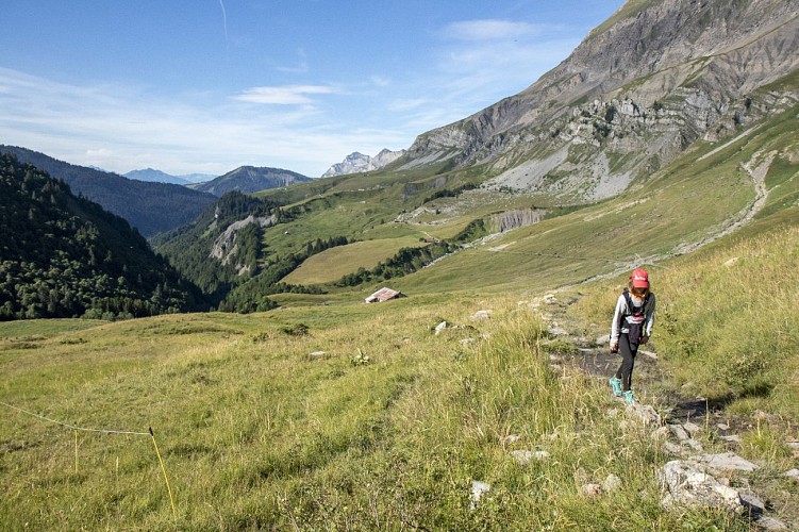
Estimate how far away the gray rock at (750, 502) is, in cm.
486.3
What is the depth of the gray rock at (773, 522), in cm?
454.3
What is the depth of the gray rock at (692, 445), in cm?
646.9
